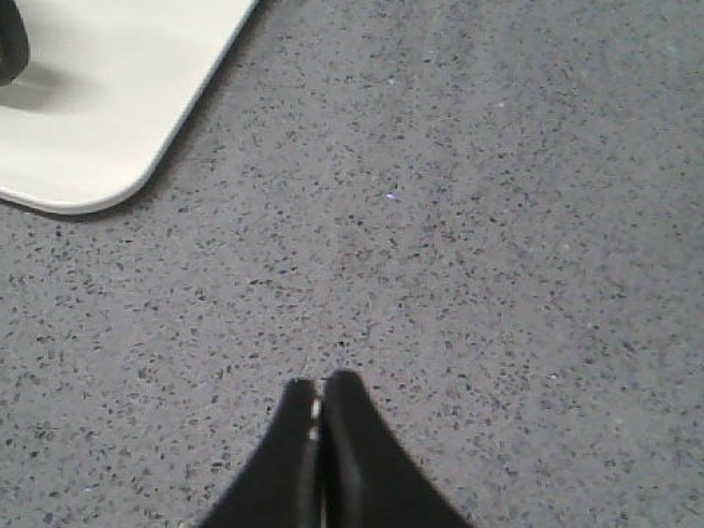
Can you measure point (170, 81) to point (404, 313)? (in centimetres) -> 17.2cm
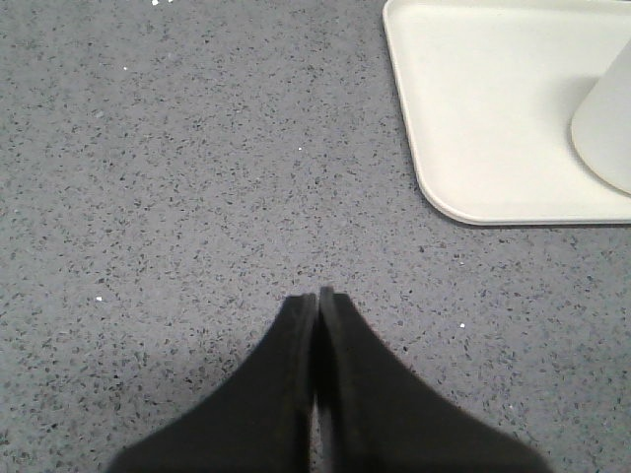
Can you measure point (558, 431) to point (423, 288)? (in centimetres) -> 9.1cm
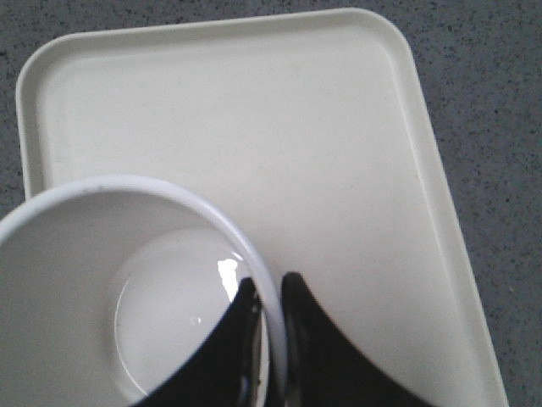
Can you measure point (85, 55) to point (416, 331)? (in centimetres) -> 23.1cm
